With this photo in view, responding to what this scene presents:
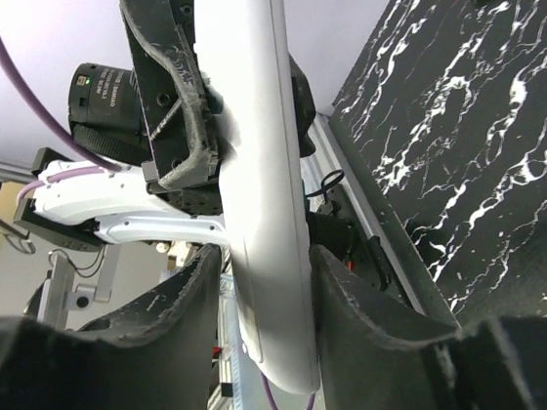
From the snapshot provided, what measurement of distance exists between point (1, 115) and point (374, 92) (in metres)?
0.618

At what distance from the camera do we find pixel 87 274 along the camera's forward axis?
2.588 feet

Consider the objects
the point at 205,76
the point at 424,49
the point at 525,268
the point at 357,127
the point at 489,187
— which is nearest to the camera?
the point at 205,76

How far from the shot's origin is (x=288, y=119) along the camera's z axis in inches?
4.05

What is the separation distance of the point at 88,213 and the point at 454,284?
37.5 centimetres

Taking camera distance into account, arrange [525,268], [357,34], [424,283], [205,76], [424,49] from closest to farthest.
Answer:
[205,76], [525,268], [424,283], [424,49], [357,34]

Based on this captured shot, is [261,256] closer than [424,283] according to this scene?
Yes

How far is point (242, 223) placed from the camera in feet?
0.369

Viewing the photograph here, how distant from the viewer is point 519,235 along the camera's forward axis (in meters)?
0.309

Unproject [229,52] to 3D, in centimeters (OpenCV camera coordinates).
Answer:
(-1.2, -4.0, 9.8)

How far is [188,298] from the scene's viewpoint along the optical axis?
0.297ft

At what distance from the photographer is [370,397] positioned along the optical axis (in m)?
0.061

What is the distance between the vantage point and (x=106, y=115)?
24.0 cm

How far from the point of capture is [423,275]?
15.51 inches

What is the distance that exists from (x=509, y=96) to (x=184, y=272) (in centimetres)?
35.8

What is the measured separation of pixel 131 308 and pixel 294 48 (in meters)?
0.623

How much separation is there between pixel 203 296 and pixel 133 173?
0.282 meters

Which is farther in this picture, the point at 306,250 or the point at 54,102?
the point at 54,102

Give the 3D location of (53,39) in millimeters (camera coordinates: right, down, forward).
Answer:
(-345, -259, 588)

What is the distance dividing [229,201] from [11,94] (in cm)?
68.0

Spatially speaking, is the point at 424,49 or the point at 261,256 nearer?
the point at 261,256

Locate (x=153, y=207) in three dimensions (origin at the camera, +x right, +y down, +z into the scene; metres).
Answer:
(-0.117, 0.002, 0.373)

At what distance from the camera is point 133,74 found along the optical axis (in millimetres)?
245
